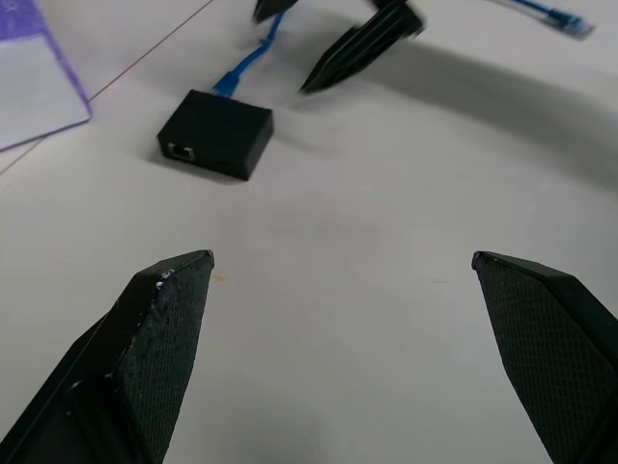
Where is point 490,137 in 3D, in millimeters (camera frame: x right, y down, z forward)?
(121, -64, 252)

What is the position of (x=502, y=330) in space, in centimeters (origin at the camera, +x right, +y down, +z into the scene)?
(4.5, 2.2, 8.8)

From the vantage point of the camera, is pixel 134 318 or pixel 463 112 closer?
pixel 134 318

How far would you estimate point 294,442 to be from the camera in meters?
0.128

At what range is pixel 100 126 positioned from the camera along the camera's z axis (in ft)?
0.783

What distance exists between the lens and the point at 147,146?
9.13 inches

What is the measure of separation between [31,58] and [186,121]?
0.082 meters

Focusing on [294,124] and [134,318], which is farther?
[294,124]

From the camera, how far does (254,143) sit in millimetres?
220

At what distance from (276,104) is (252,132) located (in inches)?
1.79

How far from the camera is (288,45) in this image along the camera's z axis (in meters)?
0.292

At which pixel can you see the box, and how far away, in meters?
(214, 133), 0.220 meters

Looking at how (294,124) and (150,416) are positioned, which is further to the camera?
(294,124)

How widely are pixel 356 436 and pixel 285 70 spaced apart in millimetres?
239

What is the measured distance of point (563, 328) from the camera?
0.067 metres

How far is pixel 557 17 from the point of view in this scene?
1.117 feet

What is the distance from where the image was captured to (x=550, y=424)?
0.070 metres

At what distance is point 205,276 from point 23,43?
0.186 meters
